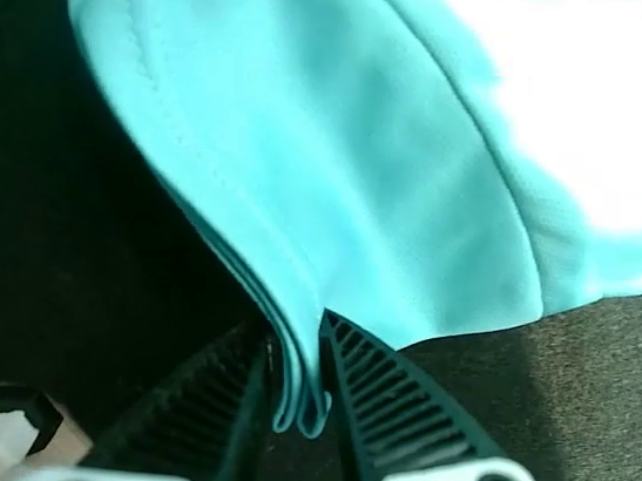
Which object lies further away from the lens, the shirt located at (335,176) or point (547,433)? Use a full sentence. Of the shirt located at (335,176) and point (547,433), the one with the larger depth is point (547,433).
Check whether the distance from the camera to point (71,154) is below 20 centimetres. Yes
Point (136,177) is less than 7 centimetres from camera, true? No
how far away is point (547,433) from point (88,38)
Measure in centimeters. Use a full sentence. The distance separating point (88,38) and point (547,433) is roughly 19.5 centimetres.
how far between the shirt located at (335,176) and point (73,391)
Measure in centimeters. Use a full sentence. A string stretched from the shirt located at (335,176) to point (73,391) would measure 9.8 centimetres.
please estimate depth for point (73,391)
Measure in centimeters. Use a full sentence. From the lens, point (73,391) is about 15.6 centimetres away.
Is point (160,402) or is point (620,1) the farther one from the camera? Use a full sentence. Of point (160,402) and point (620,1), the more distant from the viewpoint is point (620,1).
